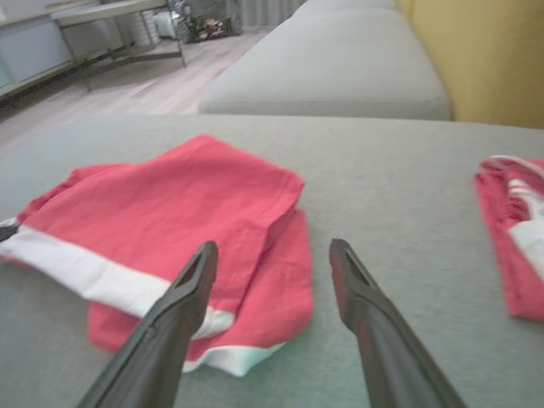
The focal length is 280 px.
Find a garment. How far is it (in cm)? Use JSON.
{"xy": [161, 204], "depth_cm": 21.9}
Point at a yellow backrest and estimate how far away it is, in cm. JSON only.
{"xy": [529, 56], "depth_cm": 39.5}
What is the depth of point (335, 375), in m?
0.163
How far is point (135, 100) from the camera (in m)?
1.713
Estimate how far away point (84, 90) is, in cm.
200.7
